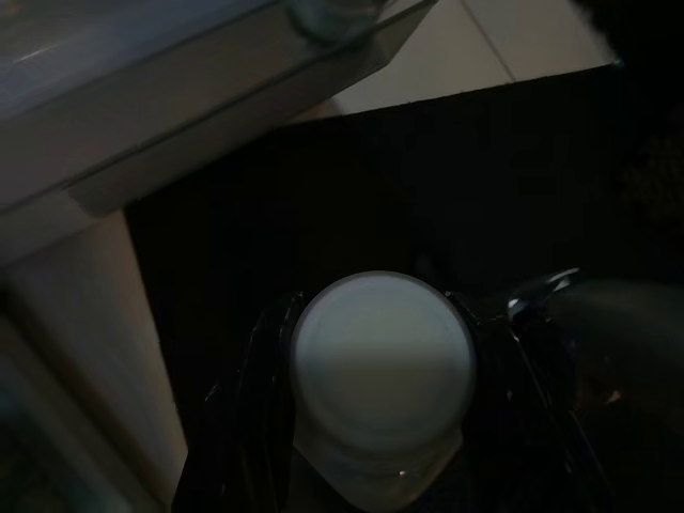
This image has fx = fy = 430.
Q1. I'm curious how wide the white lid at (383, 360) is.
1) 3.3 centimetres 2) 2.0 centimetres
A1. 1

